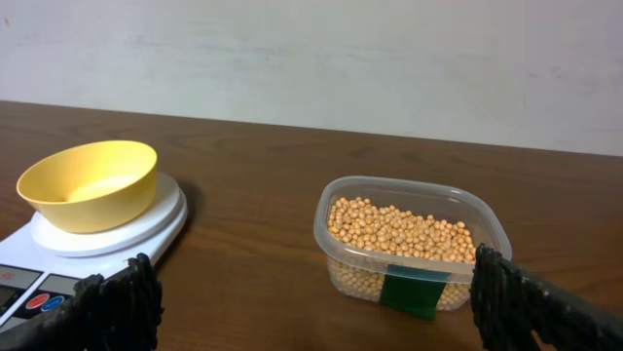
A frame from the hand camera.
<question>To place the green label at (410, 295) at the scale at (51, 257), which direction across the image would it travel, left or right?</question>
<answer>left</answer>
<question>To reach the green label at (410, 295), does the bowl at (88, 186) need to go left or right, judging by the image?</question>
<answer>right</answer>
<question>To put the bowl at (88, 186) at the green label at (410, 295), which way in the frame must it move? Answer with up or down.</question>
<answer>down</answer>
